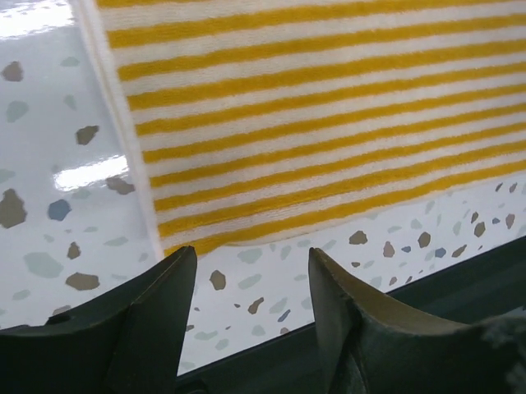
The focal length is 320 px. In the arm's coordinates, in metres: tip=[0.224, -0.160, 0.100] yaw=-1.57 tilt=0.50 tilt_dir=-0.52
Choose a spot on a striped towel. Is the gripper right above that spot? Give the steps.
Striped towel: pixel (278, 118)
Spot straight below the gripper: (221, 184)
Offset right in the image ≈ 0.041 m
Offset up in the image ≈ 0.045 m
Image right, in the arm's axes = (cos(yaw), sin(yaw)) = (cos(-1.57), sin(-1.57)) = (0.001, -1.000)
Image up, in the arm's axes = (-sin(yaw), cos(yaw)) = (1.000, 0.001)
Move = offset right × image right + offset up × image up = 0.041 × (0.001, -1.000) + 0.045 × (1.000, 0.001) = (0.045, -0.041) m
New position = tip + move = (0.224, -0.160) + (0.045, -0.041) = (0.269, -0.201) m
Length of the move = √(0.045² + (-0.041)²) = 0.061 m
Lined up (within 0.02 m)? 0.061 ≥ 0.02, so no
